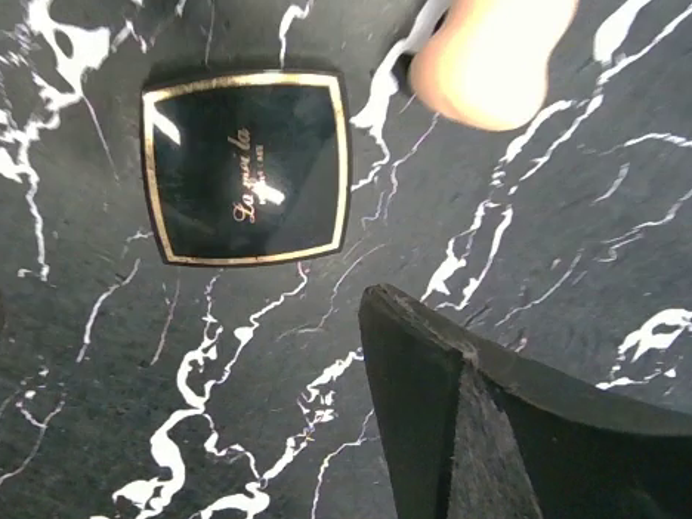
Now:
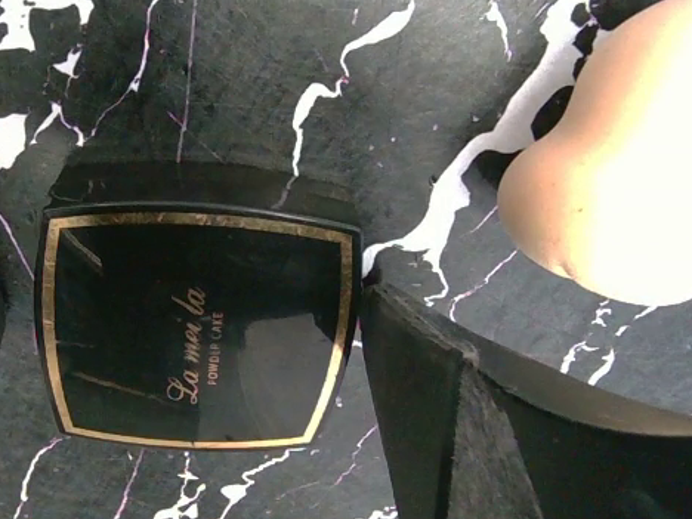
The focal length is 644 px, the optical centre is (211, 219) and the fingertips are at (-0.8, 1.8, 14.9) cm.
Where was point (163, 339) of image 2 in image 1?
[226, 171]
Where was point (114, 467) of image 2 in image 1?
[155, 311]
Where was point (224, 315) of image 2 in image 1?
[263, 147]
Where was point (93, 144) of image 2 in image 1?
[152, 51]
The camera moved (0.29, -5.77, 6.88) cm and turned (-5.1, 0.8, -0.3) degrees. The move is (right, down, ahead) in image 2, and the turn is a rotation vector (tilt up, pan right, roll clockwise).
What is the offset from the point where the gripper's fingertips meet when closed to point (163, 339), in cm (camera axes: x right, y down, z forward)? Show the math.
Same point in image 1: (226, 171)
Lens distortion: small
Without the rotation = (226, 171) rotated by (5.1, -0.8, 0.3) degrees = (218, 113)
Parallax in y = 113 - 339 = -226 px
Pixels from centre = 113 - 219 = -106 px
Depth = (focal length · move down - pixels from centre · move ahead) / parallax = (644 · (-5.77) - (-106) · 6.88) / (-226) = (-3715.88 - (-729.28)) / (-226) = -2986.6 / (-226) = 13.2 cm
Right of the camera = (x - centre x) · depth / focal length = (163 - 211) · 13.2 / 644 = -1.0 cm
Down from the camera = (y - centre y) · depth / focal length = (339 - 219) · 13.2 / 644 = 2.5 cm
From the fingertips = (right, down, depth) - fingertips = (-1.0, 2.5, 13.2) - (-0.8, 1.8, 14.9) = (-0.2, 0.7, -1.7) cm
Between the fingers? yes
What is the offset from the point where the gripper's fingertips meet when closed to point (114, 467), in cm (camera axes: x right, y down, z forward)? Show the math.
Same point in image 1: (155, 311)
Lens distortion: small
Without the rotation = (155, 311) rotated by (5.1, -0.8, 0.3) degrees = (146, 253)
Parallax in y = 253 - 467 = -214 px
Pixels from centre = 253 - 219 = 34 px
Depth = (focal length · move down - pixels from centre · move ahead) / parallax = (644 · (-5.77) - 34 · 6.88) / (-214) = (-3715.88 - 233.92) / (-214) = -3949.8 / (-214) = 18.5 cm
Right of the camera = (x - centre x) · depth / focal length = (114 - 211) · 18.5 / 644 = -2.8 cm
Down from the camera = (y - centre y) · depth / focal length = (467 - 219) · 18.5 / 644 = 7.1 cm
From the fingertips = (right, down, depth) - fingertips = (-2.8, 7.1, 18.5) - (-0.8, 1.8, 14.9) = (-2.0, 5.3, 3.6) cm
Between the fingers? no
